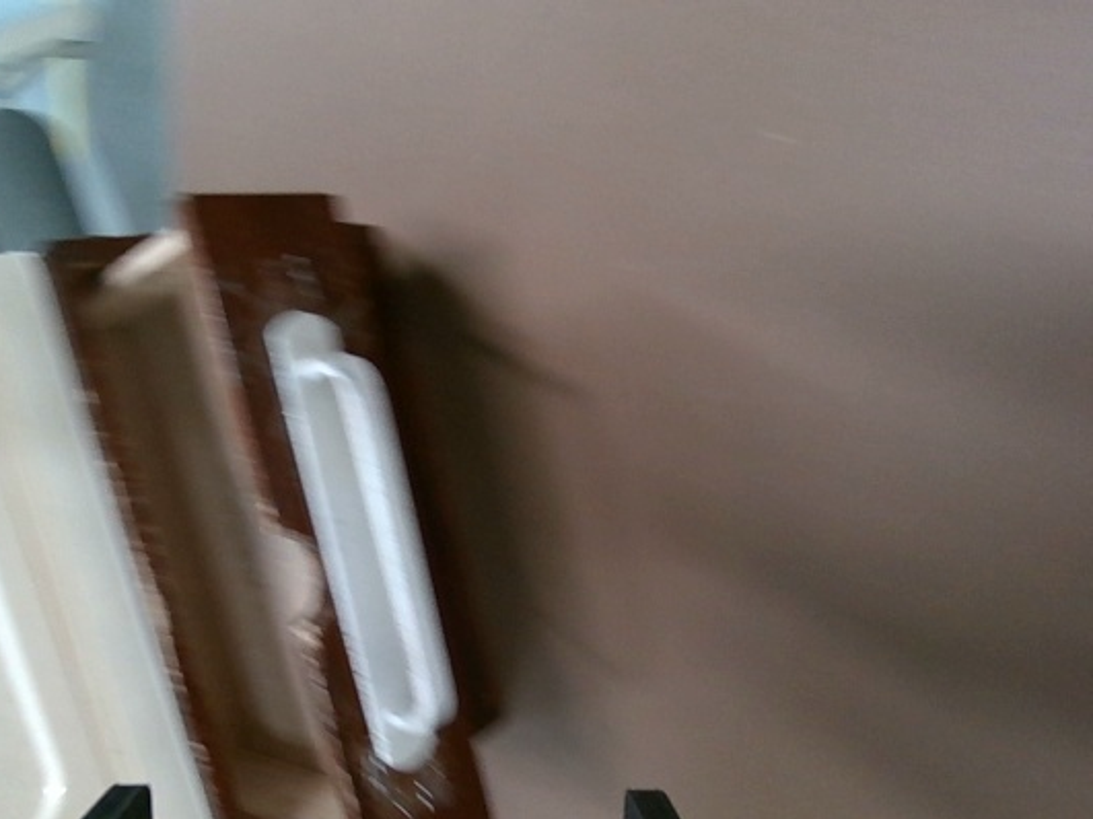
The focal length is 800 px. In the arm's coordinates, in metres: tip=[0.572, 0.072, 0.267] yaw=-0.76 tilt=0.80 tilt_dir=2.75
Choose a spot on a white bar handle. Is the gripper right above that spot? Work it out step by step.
White bar handle: pixel (363, 556)
Going straight down, the gripper lands at: (844, 434)
Error right in the image ≈ -0.147 m
Error up in the image ≈ -0.054 m
Image right, in the arm's axes = (cos(yaw), sin(yaw)) = (cos(-0.76), sin(-0.76)) = (0.725, -0.689)
Image up, in the arm's axes = (-sin(yaw), cos(yaw)) = (0.689, 0.725)
Move = error right × image right + error up × image up = -0.147 × (0.725, -0.689) + (-0.054) × (0.689, 0.725) = (-0.144, 0.062) m
New position = tip + move = (0.572, 0.072) + (-0.144, 0.062) = (0.428, 0.134) m
Distance to move = √((-0.144)² + 0.062²) = 0.157 m
Lined up (within 0.02 m)? 0.157 ≥ 0.02, so no
